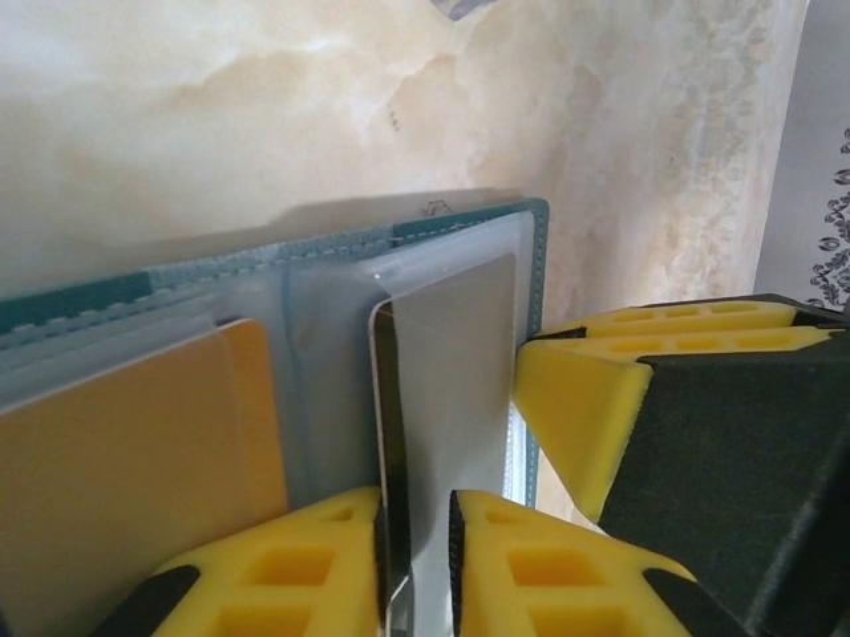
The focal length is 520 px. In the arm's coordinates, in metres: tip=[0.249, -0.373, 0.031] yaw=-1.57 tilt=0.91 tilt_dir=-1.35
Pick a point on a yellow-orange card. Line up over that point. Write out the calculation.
Yellow-orange card: pixel (134, 465)
Where the gripper would land: (416, 511)
Gap right in the image ≈ -0.043 m
Gap up in the image ≈ 0.027 m
Image right, in the arm's axes = (cos(yaw), sin(yaw)) = (cos(-1.57), sin(-1.57)) = (0.001, -1.000)
Image up, in the arm's axes = (-sin(yaw), cos(yaw)) = (1.000, 0.001)
Move = gap right · image right + gap up · image up = -0.043 · (0.001, -1.000) + 0.027 · (1.000, 0.001) = (0.027, 0.043) m
Goal = tip + move = (0.249, -0.373) + (0.027, 0.043) = (0.276, -0.330) m
Length of the move = √(0.027² + 0.043²) = 0.051 m
Lined up before moving (within 0.02 m)? 0.051 ≥ 0.02, so no
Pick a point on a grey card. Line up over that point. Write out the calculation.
Grey card: pixel (445, 373)
Where the gripper would land: (416, 511)
Gap right in the image ≈ 0.011 m
Gap up in the image ≈ 0.023 m
Image right, in the arm's axes = (cos(yaw), sin(yaw)) = (cos(-1.57), sin(-1.57)) = (0.001, -1.000)
Image up, in the arm's axes = (-sin(yaw), cos(yaw)) = (1.000, 0.001)
Move = gap right · image right + gap up · image up = 0.011 · (0.001, -1.000) + 0.023 · (1.000, 0.001) = (0.023, -0.011) m
Goal = tip + move = (0.249, -0.373) + (0.023, -0.011) = (0.272, -0.384) m
Length of the move = √(0.023² + (-0.011)²) = 0.025 m
Lined up before moving (within 0.02 m)? 0.025 ≥ 0.02, so no
